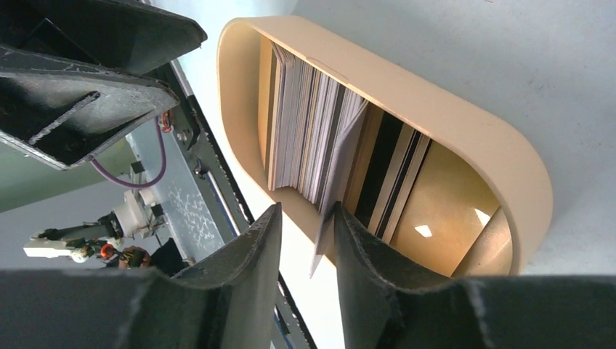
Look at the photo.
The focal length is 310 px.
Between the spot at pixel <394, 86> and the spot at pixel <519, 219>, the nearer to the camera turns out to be the spot at pixel <519, 219>.
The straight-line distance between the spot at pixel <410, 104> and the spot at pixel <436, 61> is 3.6 cm.
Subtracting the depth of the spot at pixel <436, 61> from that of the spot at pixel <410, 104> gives -2.1 cm.
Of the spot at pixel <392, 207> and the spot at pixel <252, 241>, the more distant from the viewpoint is the spot at pixel <392, 207>.
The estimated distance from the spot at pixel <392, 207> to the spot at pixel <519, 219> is 7.5 cm.
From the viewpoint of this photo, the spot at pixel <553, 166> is 11.4 cm away.
